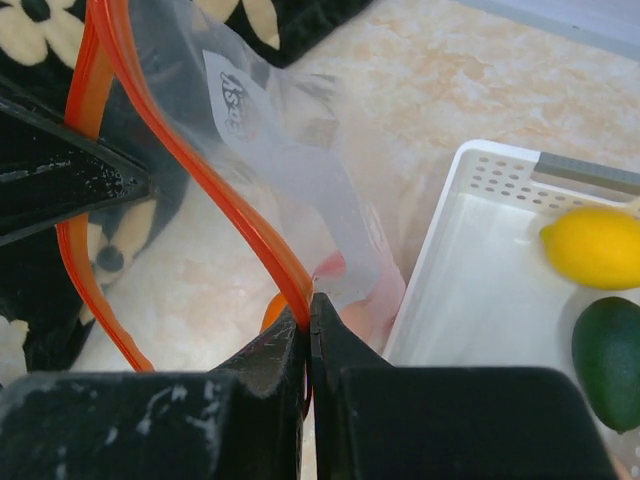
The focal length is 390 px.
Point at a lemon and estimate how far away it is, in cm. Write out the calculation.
Position in the image: (592, 244)
Edge pixels: (590, 207), (590, 286)
Size in the image = 286 − 207 = 79 px
Physical size ≈ 6.7 cm
Distance = focal length × physical size ÷ size in the image = 390 × 6.7 ÷ 79 = 33.1 cm
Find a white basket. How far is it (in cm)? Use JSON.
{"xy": [487, 304], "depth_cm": 37.2}
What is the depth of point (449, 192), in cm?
34.4
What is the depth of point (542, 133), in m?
0.413
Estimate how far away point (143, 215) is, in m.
0.463
